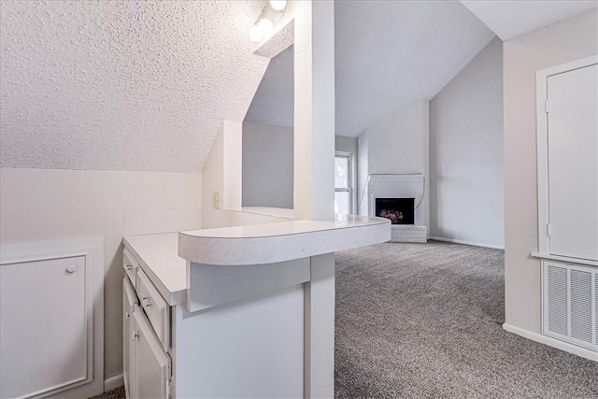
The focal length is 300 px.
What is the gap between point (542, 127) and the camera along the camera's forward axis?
6.61ft

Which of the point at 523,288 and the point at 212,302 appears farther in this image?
the point at 523,288

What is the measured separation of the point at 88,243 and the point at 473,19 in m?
5.57

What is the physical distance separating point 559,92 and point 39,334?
3.40m

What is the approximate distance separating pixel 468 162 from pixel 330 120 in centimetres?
546

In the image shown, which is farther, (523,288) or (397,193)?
(397,193)

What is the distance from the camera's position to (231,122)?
6.11ft

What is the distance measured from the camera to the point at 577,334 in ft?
6.18

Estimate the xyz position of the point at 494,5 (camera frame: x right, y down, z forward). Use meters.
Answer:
(1.23, -1.22, 1.87)

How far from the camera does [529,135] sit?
2.09m

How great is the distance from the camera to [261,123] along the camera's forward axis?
507cm

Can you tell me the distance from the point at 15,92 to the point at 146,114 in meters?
0.51

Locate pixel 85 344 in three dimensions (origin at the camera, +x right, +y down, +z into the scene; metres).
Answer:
(-1.22, 0.83, 1.69)

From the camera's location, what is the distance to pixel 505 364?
1.78 metres

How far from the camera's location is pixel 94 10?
1166 millimetres

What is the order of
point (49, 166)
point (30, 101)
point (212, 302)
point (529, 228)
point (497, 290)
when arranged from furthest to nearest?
point (497, 290) > point (529, 228) > point (49, 166) > point (30, 101) > point (212, 302)

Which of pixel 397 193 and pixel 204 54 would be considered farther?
pixel 397 193

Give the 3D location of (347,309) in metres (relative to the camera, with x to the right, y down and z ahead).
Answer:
(0.42, 0.97, 2.61)

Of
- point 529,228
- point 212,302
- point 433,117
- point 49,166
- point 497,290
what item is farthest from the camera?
point 433,117

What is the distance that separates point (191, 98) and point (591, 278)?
8.61 ft

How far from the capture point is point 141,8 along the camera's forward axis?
1.23m

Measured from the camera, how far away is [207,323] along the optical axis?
2.98 ft

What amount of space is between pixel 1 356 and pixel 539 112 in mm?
3467
